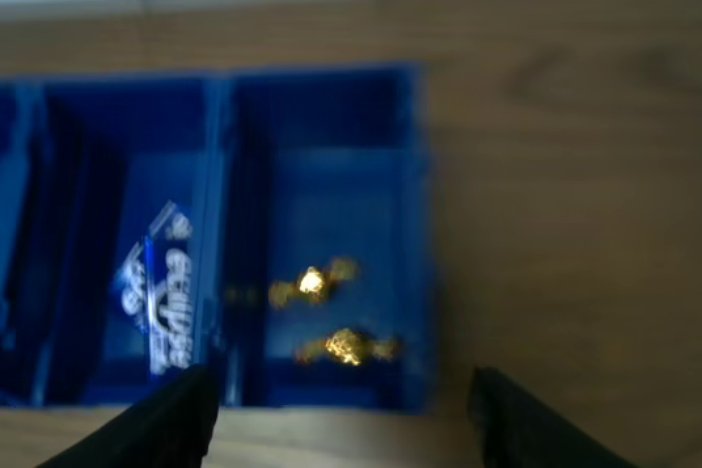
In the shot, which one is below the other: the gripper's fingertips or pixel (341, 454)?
pixel (341, 454)
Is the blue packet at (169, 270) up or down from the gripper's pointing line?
down
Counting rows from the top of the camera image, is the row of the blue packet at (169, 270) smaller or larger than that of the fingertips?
smaller
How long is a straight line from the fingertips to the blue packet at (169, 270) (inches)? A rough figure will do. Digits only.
6
